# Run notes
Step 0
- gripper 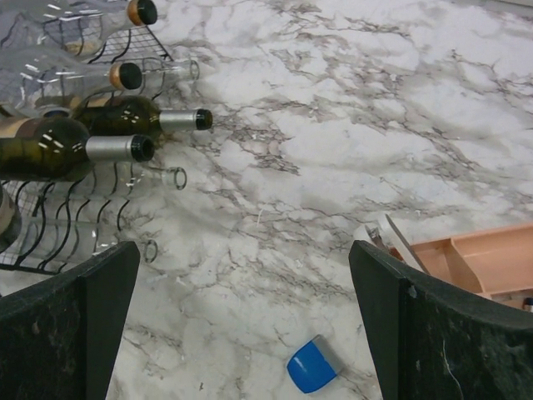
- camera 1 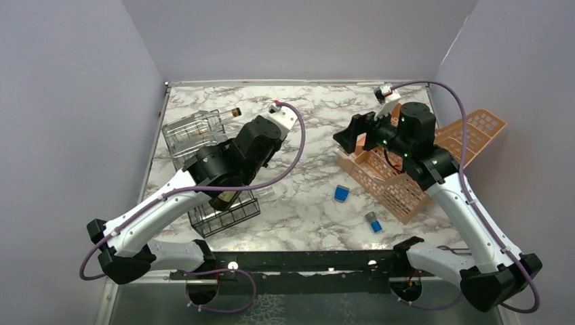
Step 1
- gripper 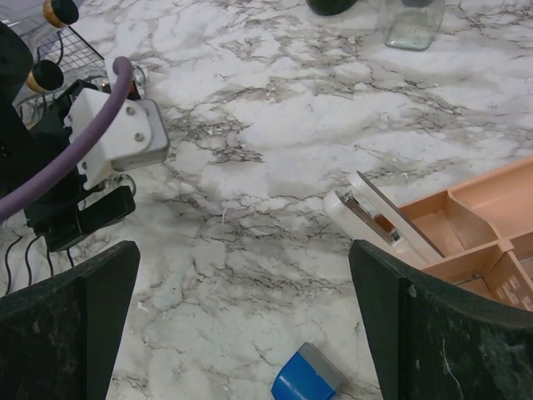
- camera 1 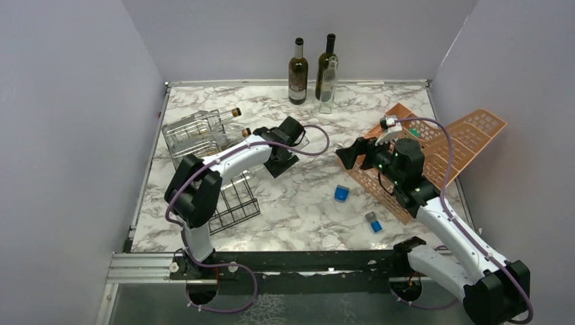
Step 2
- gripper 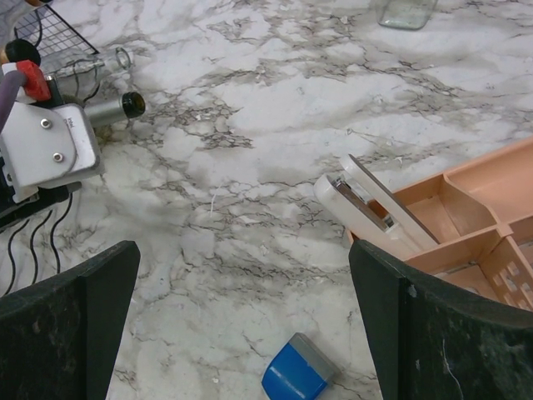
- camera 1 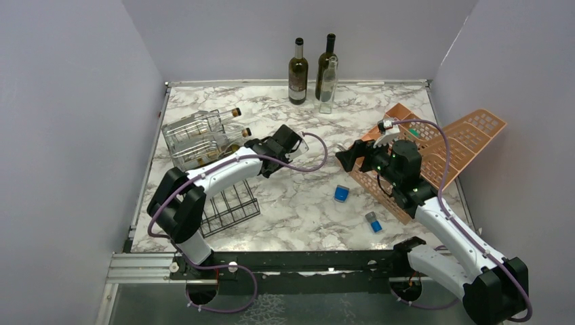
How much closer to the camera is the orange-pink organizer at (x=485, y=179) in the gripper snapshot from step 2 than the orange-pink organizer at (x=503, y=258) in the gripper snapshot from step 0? 8.4 cm.
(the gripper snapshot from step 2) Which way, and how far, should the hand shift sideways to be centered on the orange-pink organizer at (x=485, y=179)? Right: 17.7 cm.
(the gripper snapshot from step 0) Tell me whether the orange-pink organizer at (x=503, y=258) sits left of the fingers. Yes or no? No.
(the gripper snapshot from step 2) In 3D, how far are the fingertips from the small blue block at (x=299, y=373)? ~17.5 cm.
